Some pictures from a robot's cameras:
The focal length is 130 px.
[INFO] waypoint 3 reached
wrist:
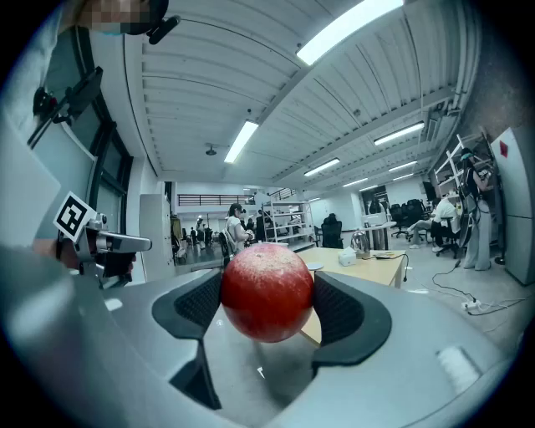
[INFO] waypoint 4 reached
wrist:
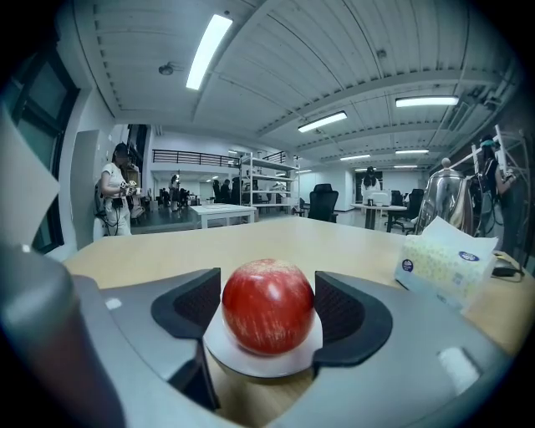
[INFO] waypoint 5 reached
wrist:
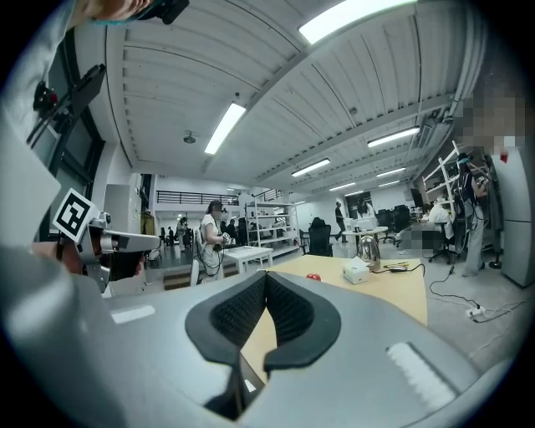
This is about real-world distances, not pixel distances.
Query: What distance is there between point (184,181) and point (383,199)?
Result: 9.80 m.
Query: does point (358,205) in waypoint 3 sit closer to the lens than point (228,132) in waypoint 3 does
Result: No.
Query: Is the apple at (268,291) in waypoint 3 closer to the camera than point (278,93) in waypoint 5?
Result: Yes.
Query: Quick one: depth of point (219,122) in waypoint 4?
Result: 2.86 m.
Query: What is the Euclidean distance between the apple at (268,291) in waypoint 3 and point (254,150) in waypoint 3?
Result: 3.16 m.
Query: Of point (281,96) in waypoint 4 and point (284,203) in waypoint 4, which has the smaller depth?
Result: Point (281,96) in waypoint 4.
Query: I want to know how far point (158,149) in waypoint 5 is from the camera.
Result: 2.06 m.
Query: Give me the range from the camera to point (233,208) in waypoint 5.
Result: 6.82 m.
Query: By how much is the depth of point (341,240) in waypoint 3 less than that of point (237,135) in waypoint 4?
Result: 0.98 m.
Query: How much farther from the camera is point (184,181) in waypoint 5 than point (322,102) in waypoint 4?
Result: 4.49 m.
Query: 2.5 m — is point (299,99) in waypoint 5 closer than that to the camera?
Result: Yes.
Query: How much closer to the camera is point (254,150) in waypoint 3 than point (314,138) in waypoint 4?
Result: 0.95 m.
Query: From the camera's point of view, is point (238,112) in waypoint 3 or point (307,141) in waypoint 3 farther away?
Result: Point (307,141) in waypoint 3.
